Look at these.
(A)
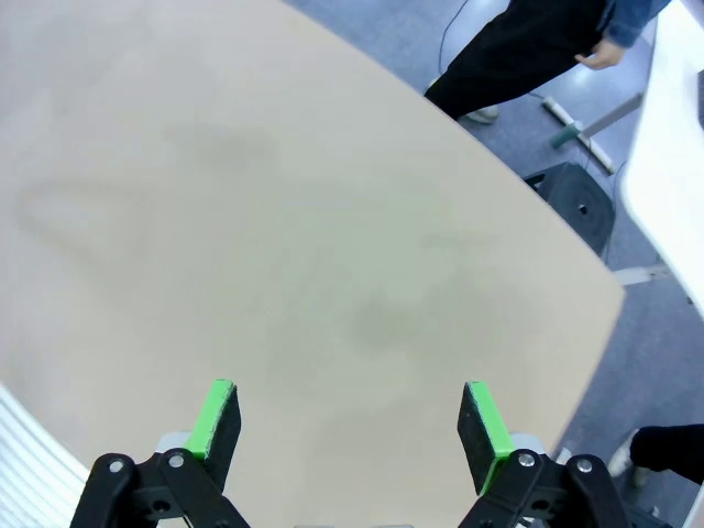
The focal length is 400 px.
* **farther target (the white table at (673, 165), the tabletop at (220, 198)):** white table
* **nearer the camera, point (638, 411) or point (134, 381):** point (134, 381)
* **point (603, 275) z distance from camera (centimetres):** 49.8
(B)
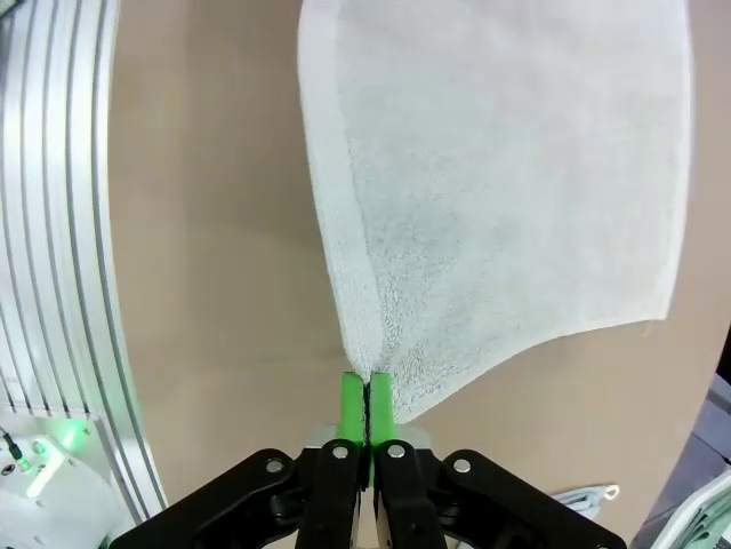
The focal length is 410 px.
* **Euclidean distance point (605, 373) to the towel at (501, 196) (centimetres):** 20.6
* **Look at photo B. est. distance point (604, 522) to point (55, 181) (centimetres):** 73.2
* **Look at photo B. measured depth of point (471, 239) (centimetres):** 22.1
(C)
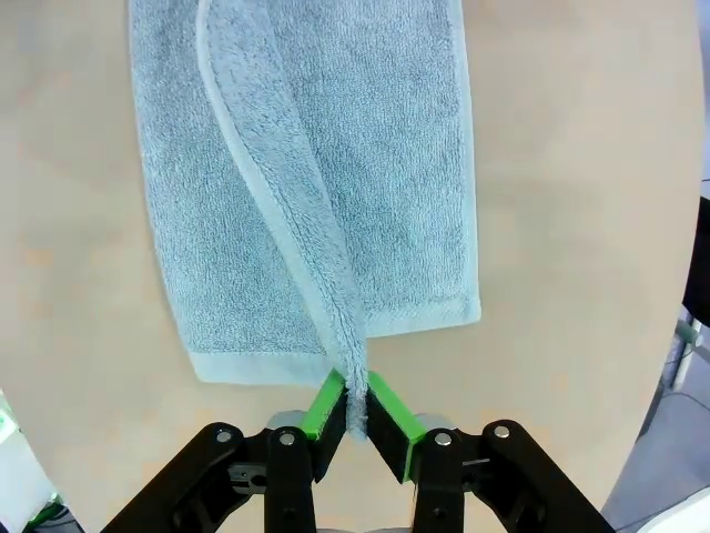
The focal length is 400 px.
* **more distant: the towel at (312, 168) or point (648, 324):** point (648, 324)
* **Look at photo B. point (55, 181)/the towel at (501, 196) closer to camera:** towel at (501, 196)
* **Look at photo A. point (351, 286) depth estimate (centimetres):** 41.6
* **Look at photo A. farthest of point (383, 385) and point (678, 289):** point (678, 289)
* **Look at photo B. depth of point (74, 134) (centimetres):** 29.9
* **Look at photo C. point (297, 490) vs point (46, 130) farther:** point (46, 130)
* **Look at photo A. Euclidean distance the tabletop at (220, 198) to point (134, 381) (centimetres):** 21.2
